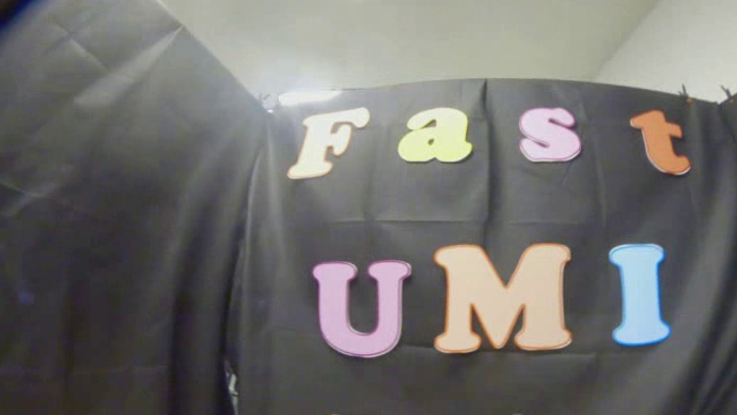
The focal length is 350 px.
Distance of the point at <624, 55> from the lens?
1960 millimetres
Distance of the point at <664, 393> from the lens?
521 millimetres
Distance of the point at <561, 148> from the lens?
987 millimetres
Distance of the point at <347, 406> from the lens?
868 millimetres
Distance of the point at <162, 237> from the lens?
885 millimetres
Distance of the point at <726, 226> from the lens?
607 millimetres
